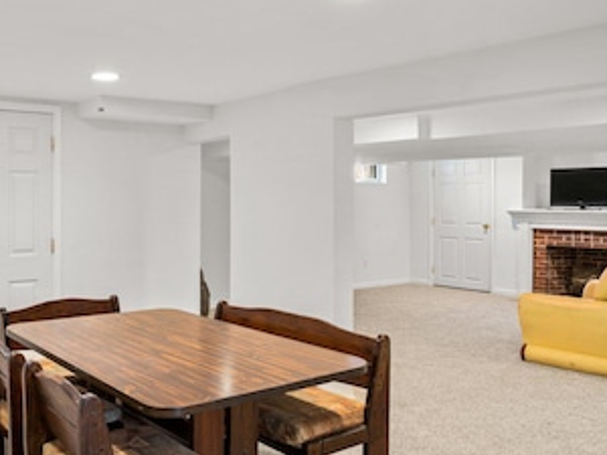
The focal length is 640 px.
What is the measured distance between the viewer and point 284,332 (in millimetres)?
2961

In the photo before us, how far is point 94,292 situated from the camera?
4880 mm

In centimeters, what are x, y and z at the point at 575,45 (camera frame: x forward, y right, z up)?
(291, 111, 77)

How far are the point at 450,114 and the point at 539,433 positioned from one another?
2.72m

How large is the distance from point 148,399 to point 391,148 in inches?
195

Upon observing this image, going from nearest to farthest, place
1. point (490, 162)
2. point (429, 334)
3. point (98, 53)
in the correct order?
1. point (98, 53)
2. point (429, 334)
3. point (490, 162)

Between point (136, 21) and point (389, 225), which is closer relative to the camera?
point (136, 21)

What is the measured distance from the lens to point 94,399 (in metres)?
1.72

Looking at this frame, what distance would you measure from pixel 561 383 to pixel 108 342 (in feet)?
12.0

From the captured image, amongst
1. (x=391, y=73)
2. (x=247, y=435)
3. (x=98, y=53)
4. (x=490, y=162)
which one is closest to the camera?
(x=247, y=435)

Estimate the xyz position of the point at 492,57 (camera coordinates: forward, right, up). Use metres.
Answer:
(3.17, 0.86, 0.80)

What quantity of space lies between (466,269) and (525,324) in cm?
452

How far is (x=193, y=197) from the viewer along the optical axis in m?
5.25

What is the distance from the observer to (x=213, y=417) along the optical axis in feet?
7.23

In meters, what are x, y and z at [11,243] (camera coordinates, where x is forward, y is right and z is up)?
(4.36, -2.10, -0.12)

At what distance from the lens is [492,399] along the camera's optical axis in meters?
4.57

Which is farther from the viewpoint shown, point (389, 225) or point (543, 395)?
point (389, 225)

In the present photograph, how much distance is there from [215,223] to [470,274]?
17.2ft

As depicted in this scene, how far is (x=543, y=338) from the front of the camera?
5.60 meters

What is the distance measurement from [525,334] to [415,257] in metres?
5.08

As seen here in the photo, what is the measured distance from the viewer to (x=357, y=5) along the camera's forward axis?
7.96 ft

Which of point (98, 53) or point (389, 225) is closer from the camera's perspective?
point (98, 53)

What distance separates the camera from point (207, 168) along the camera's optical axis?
5896mm
